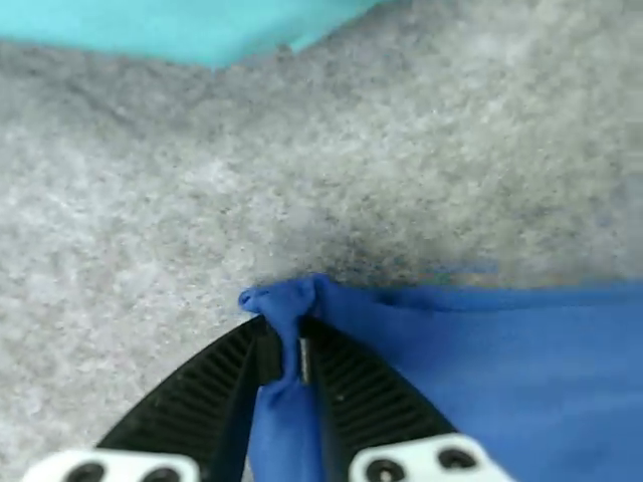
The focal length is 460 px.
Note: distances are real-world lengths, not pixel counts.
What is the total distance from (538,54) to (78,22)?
85 mm

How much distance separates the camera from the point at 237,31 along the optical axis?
65mm

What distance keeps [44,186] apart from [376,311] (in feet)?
0.279

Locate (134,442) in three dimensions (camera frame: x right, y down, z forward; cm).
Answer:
(-3.0, 3.6, 8.0)

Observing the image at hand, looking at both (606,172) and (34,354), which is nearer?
(606,172)

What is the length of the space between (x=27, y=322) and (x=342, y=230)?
0.292 feet

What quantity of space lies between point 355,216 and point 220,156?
1.37 inches

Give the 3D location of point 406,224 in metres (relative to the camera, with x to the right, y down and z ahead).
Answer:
(0.024, -0.003, 0.112)

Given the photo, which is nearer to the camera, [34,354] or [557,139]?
[557,139]

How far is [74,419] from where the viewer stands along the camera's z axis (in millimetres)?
139

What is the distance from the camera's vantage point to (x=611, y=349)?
0.372ft

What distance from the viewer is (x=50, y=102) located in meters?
0.100

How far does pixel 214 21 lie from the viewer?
2.47 inches

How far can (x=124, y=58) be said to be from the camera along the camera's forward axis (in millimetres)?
95

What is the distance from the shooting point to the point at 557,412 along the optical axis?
0.383ft

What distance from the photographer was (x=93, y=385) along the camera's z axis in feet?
0.439

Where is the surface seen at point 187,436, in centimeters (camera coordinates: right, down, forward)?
(-2.2, 3.5, 8.1)

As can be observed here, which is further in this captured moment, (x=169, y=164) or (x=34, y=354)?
(x=34, y=354)

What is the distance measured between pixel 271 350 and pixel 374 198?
0.045 meters

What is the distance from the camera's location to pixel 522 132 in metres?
0.102

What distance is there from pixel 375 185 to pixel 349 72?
26mm
